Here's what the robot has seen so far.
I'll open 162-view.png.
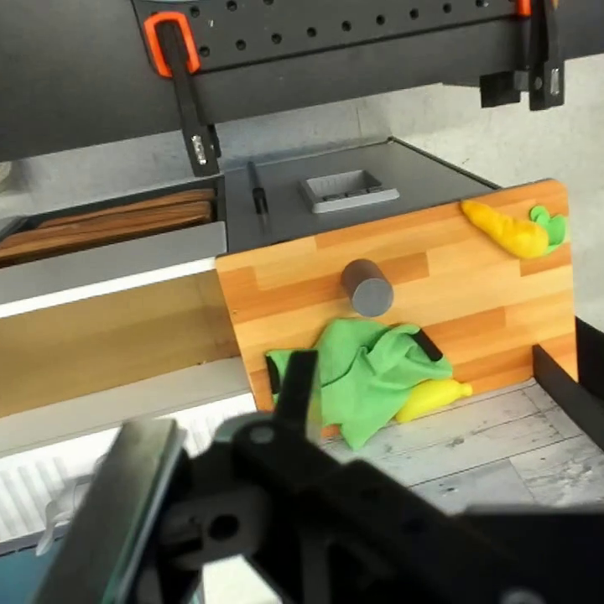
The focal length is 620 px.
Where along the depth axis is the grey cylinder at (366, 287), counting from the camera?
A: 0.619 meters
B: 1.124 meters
A: 0.619 meters

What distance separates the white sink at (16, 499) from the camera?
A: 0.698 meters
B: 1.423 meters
A: 0.698 meters

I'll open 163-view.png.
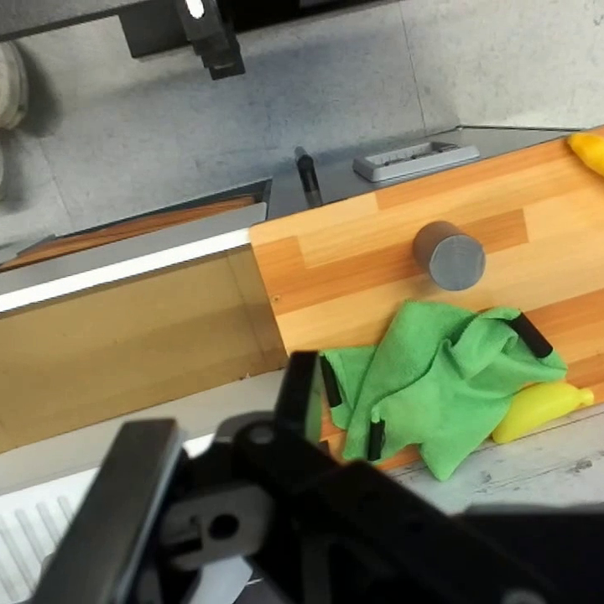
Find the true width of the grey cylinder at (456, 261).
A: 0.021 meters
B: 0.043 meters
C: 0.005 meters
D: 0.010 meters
B: 0.043 meters

